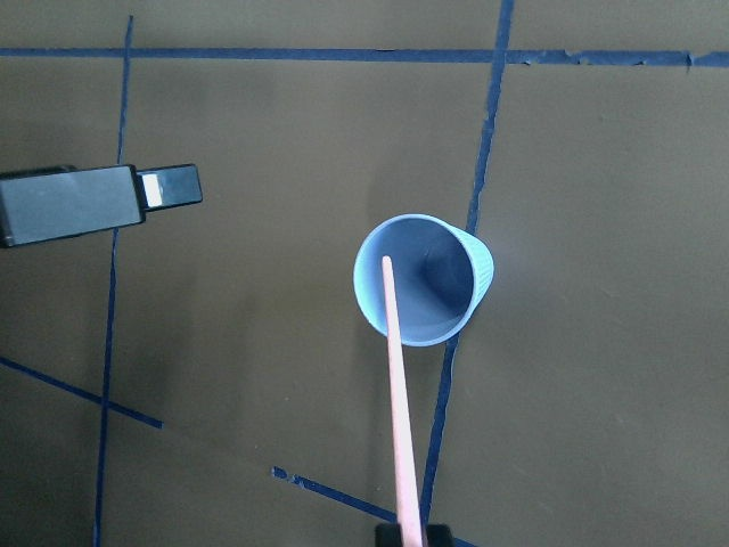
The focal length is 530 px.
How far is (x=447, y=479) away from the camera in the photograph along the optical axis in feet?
1.452

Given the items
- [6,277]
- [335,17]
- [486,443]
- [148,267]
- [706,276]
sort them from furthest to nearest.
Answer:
[6,277] > [148,267] > [335,17] > [486,443] > [706,276]

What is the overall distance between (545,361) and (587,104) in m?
0.191

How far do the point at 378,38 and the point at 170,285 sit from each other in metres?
0.326

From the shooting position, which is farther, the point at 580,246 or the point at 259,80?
the point at 259,80

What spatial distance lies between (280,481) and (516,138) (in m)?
0.383

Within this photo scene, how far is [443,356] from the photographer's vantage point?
43.5cm

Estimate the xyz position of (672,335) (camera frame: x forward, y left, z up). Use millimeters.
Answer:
(363, -212, -44)

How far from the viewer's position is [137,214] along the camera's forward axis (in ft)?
0.826

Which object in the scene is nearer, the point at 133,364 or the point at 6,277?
the point at 133,364

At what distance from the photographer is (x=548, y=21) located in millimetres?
381

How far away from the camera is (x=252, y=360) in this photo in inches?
20.49

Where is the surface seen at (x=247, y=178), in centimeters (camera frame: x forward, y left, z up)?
(50.6, 11.4, 9.0)

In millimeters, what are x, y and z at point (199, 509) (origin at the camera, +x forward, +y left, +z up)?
(565, 178, -256)

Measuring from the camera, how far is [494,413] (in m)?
0.421

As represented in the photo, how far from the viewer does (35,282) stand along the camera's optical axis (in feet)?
2.148

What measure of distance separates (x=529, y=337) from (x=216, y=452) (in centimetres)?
34.4

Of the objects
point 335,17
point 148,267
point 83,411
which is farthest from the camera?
point 83,411

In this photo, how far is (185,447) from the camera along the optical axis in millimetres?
568

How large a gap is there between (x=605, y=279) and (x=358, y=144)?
0.740ft

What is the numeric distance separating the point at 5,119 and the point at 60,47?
132mm

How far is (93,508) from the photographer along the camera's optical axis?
2.103ft

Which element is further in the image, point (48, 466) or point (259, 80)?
point (48, 466)
